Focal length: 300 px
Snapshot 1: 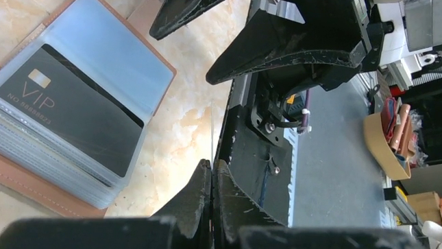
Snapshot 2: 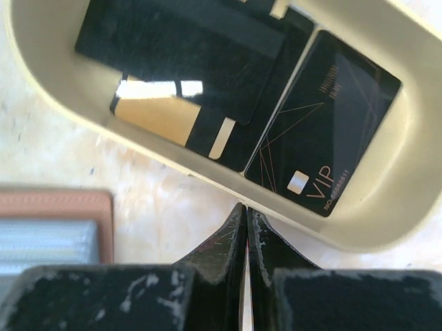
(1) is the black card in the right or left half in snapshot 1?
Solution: left
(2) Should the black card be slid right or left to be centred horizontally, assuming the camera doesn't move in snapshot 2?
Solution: left
